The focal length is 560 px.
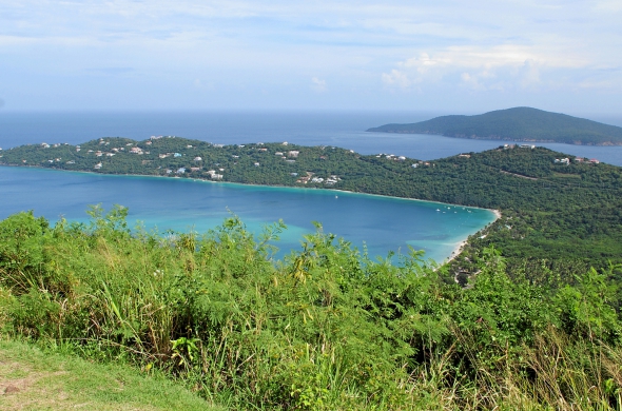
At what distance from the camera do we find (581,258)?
22280 millimetres

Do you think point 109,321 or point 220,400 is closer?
point 220,400

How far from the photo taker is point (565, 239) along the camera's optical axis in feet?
92.0

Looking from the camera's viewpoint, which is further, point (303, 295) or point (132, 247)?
point (132, 247)

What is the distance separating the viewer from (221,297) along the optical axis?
3730 mm

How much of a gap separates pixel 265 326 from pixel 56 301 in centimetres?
185

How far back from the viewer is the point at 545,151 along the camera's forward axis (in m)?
52.3

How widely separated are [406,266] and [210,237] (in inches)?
87.1

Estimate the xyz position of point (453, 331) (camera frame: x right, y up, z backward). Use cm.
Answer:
(104, -91, -404)

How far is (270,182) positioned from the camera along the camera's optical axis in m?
51.8

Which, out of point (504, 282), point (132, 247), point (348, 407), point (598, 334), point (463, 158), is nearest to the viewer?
point (348, 407)

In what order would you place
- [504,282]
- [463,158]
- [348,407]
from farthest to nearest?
[463,158]
[504,282]
[348,407]

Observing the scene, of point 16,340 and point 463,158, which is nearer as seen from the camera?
point 16,340

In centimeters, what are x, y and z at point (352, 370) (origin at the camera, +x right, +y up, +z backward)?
(26, -101, -342)

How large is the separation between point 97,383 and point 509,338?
2.73 m

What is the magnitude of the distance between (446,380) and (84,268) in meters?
2.91

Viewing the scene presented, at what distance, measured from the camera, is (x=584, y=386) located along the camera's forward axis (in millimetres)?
3324

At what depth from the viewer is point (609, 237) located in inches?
1074

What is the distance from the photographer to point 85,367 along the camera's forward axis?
342 centimetres

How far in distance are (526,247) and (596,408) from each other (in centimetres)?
2450

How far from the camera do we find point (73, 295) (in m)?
4.41

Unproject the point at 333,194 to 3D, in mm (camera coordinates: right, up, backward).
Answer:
(2002, 959, -49122)

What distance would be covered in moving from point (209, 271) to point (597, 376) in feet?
9.22
